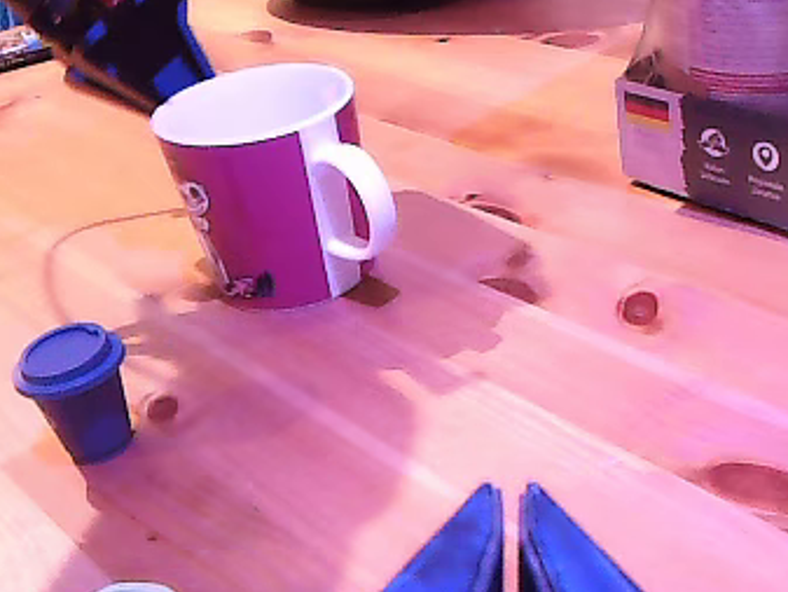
gripper opening for the cup = 8.2 centimetres
distance from camera to the cup = 42.7 centimetres
